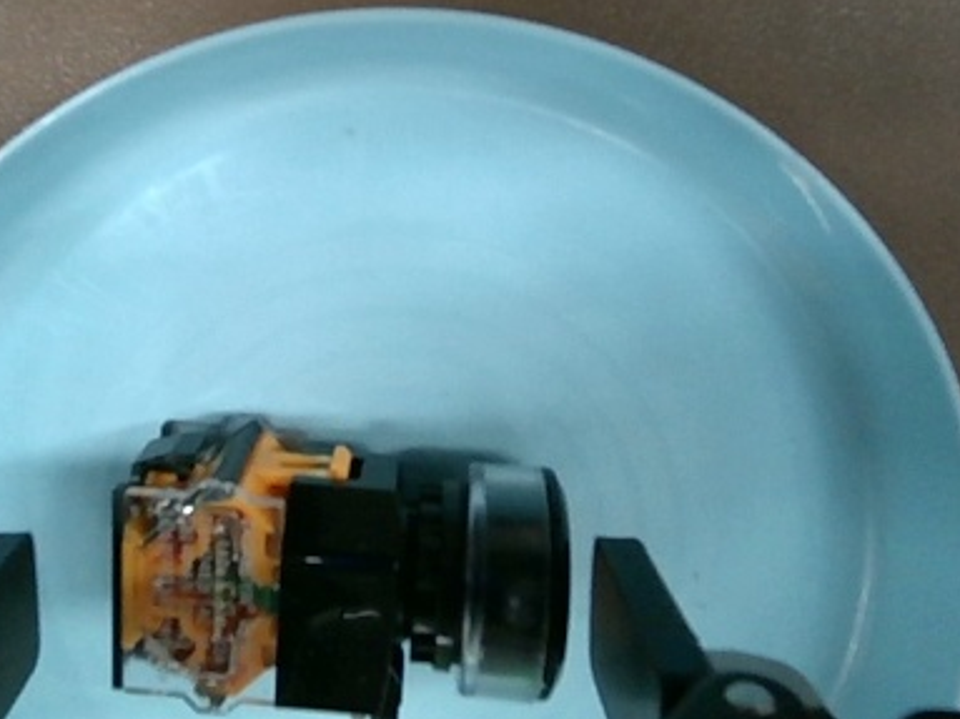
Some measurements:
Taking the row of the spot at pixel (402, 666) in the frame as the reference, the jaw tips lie above it.
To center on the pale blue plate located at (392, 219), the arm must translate right.
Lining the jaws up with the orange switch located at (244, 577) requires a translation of 0.8 cm to the left and 1.4 cm up.
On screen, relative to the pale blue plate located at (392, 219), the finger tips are lower.
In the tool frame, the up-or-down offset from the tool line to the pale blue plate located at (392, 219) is 6.4 cm up.
